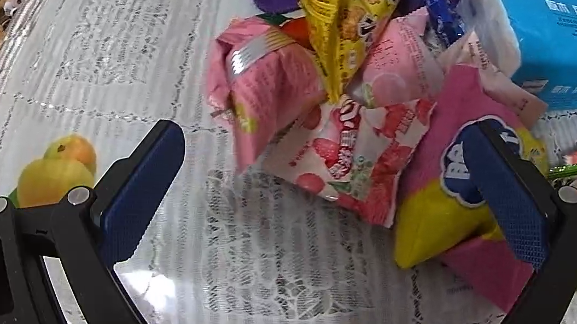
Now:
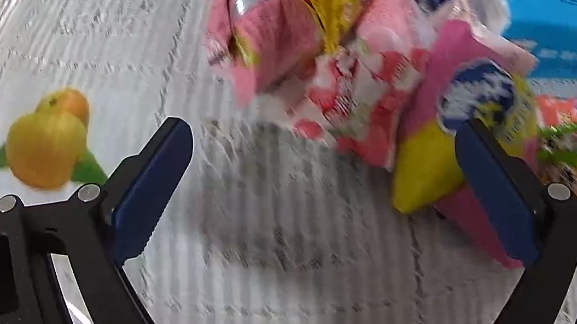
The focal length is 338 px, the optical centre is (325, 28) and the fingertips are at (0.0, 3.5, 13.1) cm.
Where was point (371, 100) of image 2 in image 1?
[373, 157]
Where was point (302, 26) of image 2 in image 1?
[302, 80]
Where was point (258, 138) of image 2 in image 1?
[262, 189]
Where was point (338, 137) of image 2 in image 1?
[341, 192]
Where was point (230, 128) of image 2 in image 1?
[234, 179]
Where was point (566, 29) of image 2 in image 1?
out of view
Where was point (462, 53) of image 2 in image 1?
[468, 107]
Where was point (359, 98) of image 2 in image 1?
[361, 155]
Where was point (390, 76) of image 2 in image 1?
[394, 130]
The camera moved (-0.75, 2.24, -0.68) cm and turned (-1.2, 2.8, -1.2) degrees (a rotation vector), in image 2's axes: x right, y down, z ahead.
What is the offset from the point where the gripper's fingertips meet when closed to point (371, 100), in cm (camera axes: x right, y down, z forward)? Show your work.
In image 1: (373, 157)
Lens distortion: too large to triangulate
Depth ≈ 15.0 cm
Right of the camera = (x − centre x) × depth / focal length = (371 − 325) × 15.0 / 338 = 2.0 cm
Down from the camera = (y − centre y) × depth / focal length = (100 − 28) × 15.0 / 338 = 3.2 cm
From the fingertips = (right, down, depth) − fingertips = (2.0, 3.2, 15.0) − (0.0, 3.5, 13.1) = (2.0, -0.3, 1.9) cm
Between the fingers? no
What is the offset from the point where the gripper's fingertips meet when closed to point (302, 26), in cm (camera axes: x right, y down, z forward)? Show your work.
In image 1: (302, 80)
Lens distortion: small
Without the rotation = (302, 80) rotated by (1.2, -2.8, 1.2) degrees = (284, 72)
Disparity in y = 72 − 26 = 46 px
Pixels from centre = 72 − 28 = 44 px
Depth = (focal length × move down − pixels from centre × move ahead) / disparity = (338 × 2.24 − 44 × (-0.68)) / 46 = (757.12 − (-29.92)) / 46 = 787.04 / 46 = 17.1 cm
Right of the camera = (x − centre x) × depth / focal length = (302 − 325) × 17.1 / 338 = -1.2 cm
Down from the camera = (y − centre y) × depth / focal length = (26 − 28) × 17.1 / 338 = -0.1 cm
From the fingertips = (right, down, depth) − fingertips = (-1.2, -0.1, 17.1) − (0.0, 3.5, 13.1) = (-1.2, -3.6, 4.0) cm
Between the fingers? no
